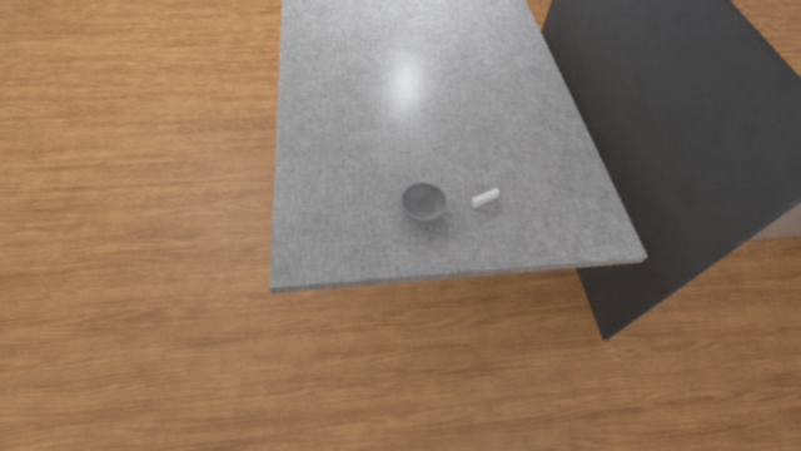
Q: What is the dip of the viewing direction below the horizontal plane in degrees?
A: 57°
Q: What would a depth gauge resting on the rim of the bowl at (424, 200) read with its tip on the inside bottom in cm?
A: 2.7 cm
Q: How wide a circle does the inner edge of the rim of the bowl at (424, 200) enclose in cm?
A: 10.0 cm
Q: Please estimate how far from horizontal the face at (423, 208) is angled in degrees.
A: 0°
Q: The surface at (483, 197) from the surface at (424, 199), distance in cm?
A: 13.6 cm
